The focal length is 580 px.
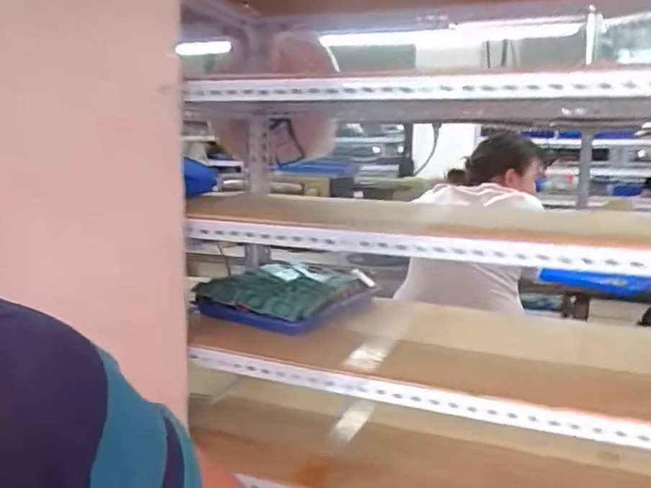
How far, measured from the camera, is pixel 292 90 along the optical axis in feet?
2.55

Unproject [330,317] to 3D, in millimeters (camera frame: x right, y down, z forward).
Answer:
(8, 129, 1022)

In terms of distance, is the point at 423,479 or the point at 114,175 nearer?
the point at 114,175

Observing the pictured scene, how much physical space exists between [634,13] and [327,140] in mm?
1914

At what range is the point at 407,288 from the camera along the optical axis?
1.74 metres

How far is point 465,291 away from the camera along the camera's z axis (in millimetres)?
1678

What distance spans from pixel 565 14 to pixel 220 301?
84.70 inches

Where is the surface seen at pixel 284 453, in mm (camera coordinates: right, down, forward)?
(-70, 355, 974)

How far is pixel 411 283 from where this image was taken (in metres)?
1.71

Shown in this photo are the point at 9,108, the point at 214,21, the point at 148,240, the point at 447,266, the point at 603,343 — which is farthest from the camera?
the point at 447,266

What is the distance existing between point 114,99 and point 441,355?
23.69 inches

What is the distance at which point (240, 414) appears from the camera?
105.1 centimetres

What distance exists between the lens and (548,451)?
100.0 cm

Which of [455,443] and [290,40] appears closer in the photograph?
[455,443]

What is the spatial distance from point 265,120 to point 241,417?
0.63m

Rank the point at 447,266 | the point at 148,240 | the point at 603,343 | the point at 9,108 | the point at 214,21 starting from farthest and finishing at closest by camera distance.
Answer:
the point at 447,266 > the point at 214,21 > the point at 603,343 > the point at 148,240 > the point at 9,108

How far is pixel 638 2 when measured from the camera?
2338 millimetres

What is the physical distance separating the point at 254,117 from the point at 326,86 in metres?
0.55

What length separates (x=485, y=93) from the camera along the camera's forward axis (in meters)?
0.70

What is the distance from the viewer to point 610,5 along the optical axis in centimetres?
234.7

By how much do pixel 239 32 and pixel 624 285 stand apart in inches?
56.11

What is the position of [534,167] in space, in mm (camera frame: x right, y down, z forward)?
(641, -235, 1768)

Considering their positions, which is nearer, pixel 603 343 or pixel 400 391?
pixel 400 391
